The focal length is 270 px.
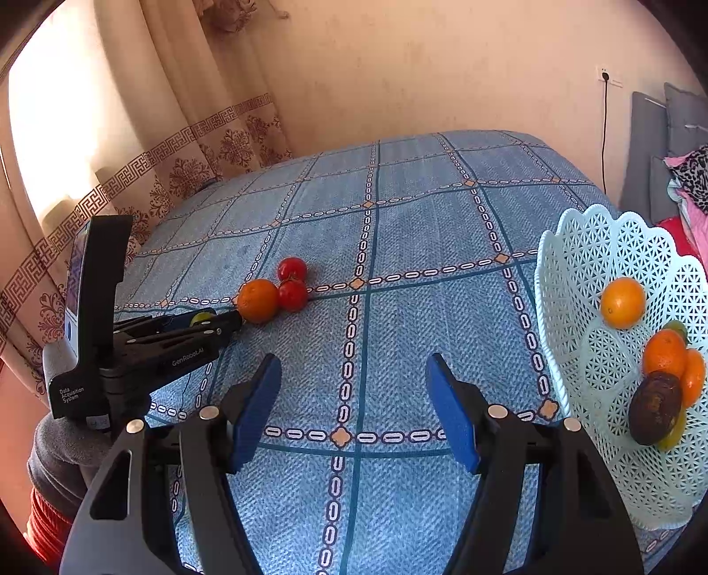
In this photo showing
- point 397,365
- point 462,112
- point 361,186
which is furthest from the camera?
point 462,112

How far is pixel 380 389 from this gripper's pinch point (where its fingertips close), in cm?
4.9

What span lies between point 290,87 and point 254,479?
4.121 feet

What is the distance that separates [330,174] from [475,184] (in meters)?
0.234

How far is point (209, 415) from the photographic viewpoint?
71 millimetres

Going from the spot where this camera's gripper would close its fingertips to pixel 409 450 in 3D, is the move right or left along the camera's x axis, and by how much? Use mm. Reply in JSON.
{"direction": "right", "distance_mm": 33}

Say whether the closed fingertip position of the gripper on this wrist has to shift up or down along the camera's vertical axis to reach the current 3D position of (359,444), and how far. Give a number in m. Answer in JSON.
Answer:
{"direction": "down", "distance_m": 0.056}

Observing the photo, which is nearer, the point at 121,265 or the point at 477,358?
the point at 121,265

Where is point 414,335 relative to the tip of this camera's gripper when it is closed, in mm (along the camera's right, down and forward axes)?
(44, -5, 58)

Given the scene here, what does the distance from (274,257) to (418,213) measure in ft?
0.544

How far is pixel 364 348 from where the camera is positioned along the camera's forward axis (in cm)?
19.1

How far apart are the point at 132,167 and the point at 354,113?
87.0cm

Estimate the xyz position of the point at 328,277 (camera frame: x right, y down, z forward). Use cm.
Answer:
(-2.1, -1.2, 25.2)

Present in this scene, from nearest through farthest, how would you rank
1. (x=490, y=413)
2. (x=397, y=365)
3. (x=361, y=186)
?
(x=490, y=413)
(x=397, y=365)
(x=361, y=186)

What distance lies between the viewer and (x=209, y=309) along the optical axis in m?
0.249

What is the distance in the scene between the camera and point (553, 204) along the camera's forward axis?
0.753ft

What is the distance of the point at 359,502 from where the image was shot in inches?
4.70

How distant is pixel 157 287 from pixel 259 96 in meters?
0.980

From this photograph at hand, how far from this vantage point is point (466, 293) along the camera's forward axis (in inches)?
7.66

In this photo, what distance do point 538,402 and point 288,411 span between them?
163 millimetres

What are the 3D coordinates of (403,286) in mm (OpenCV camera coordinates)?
(43, -3, 219)

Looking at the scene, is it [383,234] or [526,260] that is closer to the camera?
[526,260]

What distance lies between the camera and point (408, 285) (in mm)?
218

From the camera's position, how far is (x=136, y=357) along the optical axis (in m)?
0.113

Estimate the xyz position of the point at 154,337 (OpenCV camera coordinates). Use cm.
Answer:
(-12.8, 3.1, 14.2)

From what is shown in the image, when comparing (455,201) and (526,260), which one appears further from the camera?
(455,201)

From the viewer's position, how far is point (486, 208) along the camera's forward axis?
10.02 inches
